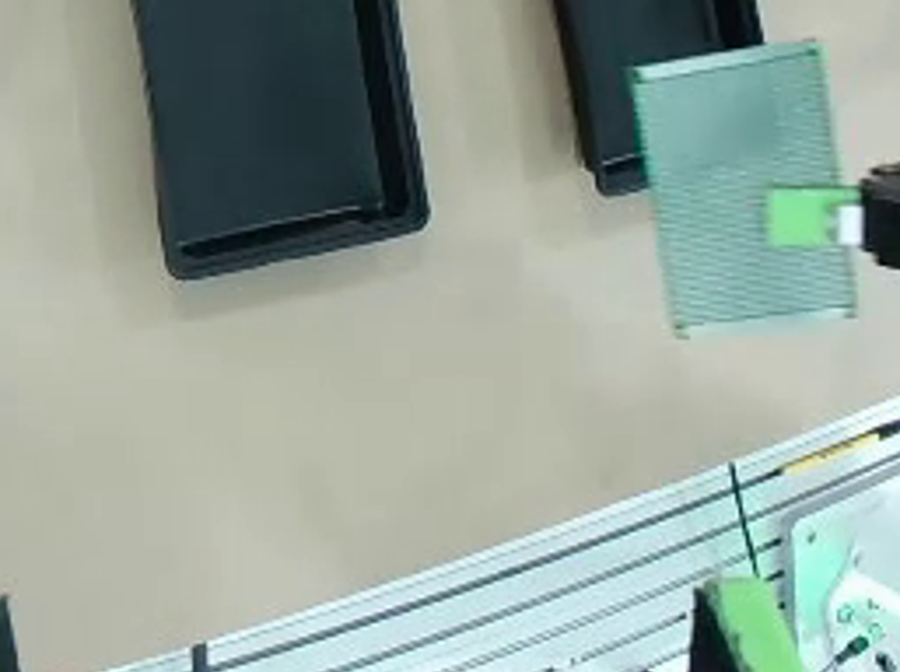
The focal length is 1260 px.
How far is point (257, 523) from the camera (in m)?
0.644
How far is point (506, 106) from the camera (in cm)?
68.8
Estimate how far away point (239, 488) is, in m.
0.639
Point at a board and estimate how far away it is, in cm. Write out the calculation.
Pixel: (723, 169)
Opposite edges: (728, 54), (772, 319)
Size in pixels = √((772 − 728)² + (319 − 54)²) = 269 px
Actual size ≈ 11.4 cm
Depth = focal length × actual size ÷ size in pixels = 1260 × 11.4 ÷ 269 = 53.4 cm
